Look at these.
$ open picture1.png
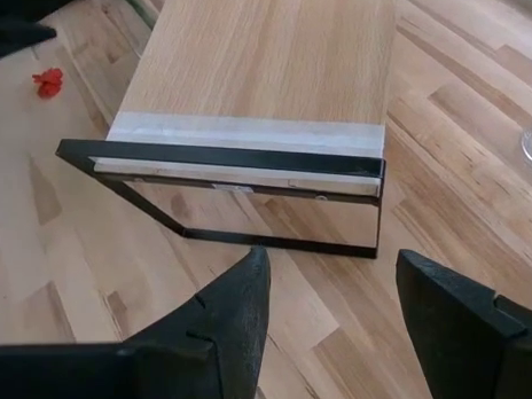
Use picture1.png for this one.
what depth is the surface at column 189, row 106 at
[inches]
Looks like 10.8 inches.

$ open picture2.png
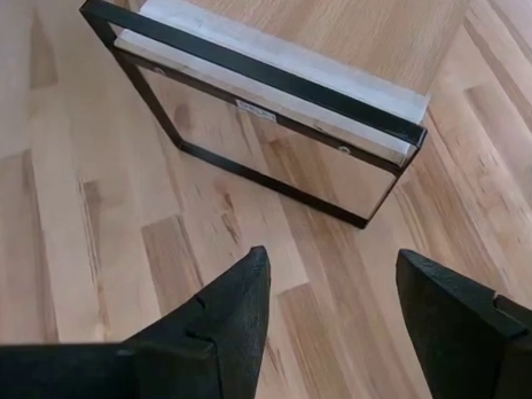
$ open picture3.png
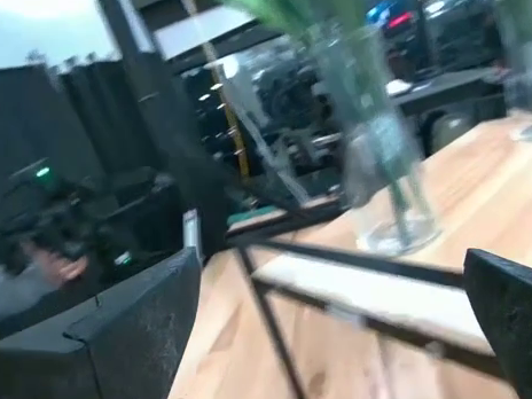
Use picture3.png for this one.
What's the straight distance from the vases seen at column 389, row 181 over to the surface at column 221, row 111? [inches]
Straight line: 148.6 inches.

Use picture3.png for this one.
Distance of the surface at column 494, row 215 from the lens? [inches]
About 9.4 inches from the camera.

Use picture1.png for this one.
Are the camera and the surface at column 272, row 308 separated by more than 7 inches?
Yes.

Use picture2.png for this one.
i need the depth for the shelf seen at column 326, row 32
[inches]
Looks like 9.2 inches.

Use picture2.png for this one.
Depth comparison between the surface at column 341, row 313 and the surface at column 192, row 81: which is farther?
My answer is the surface at column 341, row 313.

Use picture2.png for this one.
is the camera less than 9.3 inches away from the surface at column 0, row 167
No.

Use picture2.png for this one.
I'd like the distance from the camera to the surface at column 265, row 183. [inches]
Maybe 14.3 inches.

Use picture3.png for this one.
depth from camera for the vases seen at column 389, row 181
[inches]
I'd say 9.4 inches.

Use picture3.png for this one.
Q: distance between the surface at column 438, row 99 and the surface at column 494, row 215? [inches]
I get 40.4 inches.

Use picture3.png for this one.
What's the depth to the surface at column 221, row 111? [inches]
152.4 inches from the camera.

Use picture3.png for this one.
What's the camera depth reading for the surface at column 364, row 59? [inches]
Roughly 8.6 inches from the viewpoint.

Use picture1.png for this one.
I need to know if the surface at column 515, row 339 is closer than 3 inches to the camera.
Yes.

